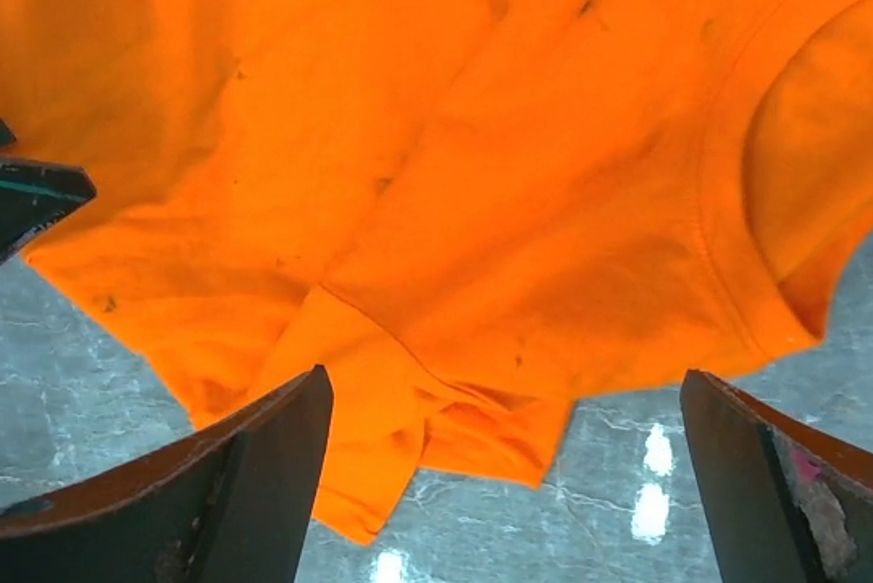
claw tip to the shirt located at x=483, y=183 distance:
128 mm.
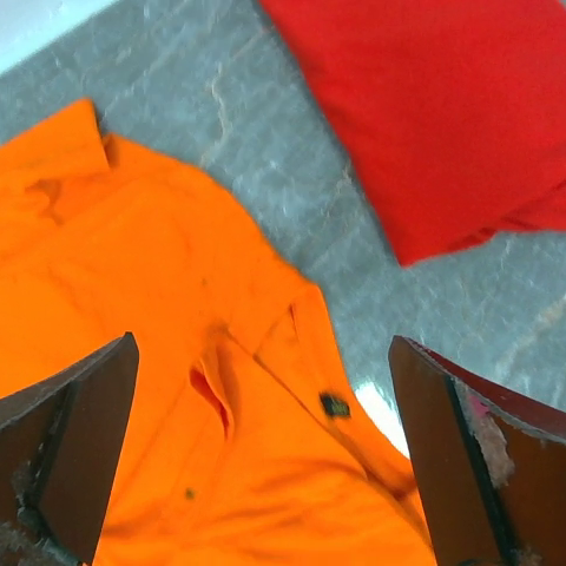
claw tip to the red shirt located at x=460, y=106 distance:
237 mm.
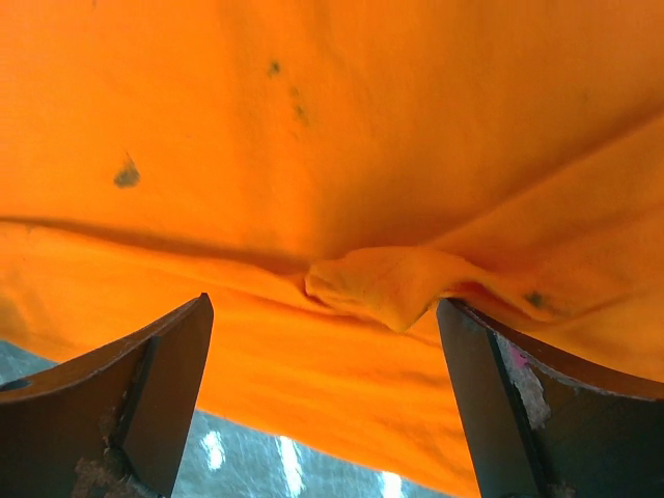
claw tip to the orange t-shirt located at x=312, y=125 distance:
71 mm.
